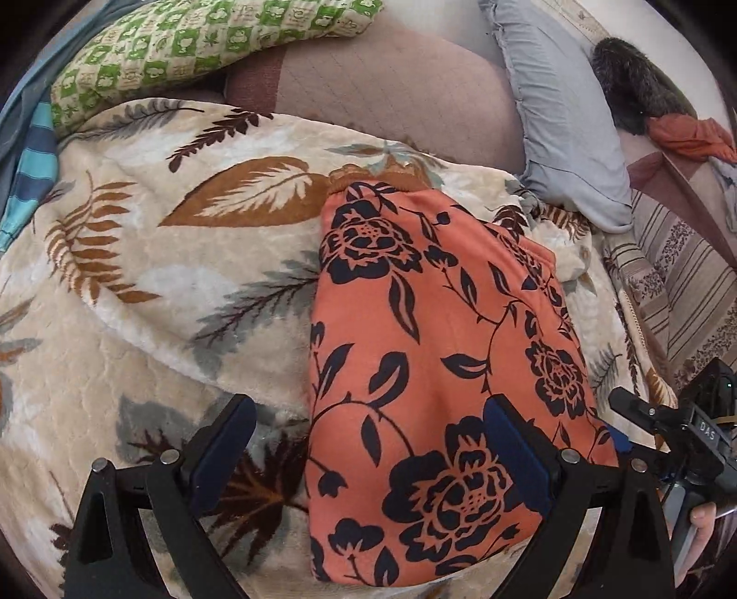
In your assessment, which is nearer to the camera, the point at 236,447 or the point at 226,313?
the point at 236,447

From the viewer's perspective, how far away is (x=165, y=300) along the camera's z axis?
0.159m

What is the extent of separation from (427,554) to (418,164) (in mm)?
380

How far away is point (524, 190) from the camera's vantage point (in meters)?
0.351

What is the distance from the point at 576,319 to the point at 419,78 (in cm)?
43.1

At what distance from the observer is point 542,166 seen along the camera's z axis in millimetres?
353

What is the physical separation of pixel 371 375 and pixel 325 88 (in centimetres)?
43.0

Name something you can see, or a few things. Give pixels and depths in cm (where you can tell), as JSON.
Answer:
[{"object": "green checked pillow", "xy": [193, 46]}, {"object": "grey pillow", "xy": [561, 115], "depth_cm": 29.0}, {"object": "folded orange floral garment", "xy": [441, 377], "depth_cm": 13.2}, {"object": "leaf-print blanket", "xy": [152, 286], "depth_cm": 15.9}]

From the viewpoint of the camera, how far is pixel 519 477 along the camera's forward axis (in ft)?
0.241

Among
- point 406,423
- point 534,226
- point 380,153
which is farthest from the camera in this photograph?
point 534,226

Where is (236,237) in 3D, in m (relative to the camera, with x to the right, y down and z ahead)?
(-0.105, -0.063, 0.202)

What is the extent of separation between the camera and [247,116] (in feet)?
0.884

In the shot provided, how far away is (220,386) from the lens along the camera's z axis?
13.9cm

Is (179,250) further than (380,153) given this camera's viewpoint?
No

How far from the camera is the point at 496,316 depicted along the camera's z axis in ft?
0.573

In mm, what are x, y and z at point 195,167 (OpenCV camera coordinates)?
(-182, -158, 226)

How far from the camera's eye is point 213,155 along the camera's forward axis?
0.792 ft

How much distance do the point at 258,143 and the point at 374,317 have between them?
27.8 centimetres
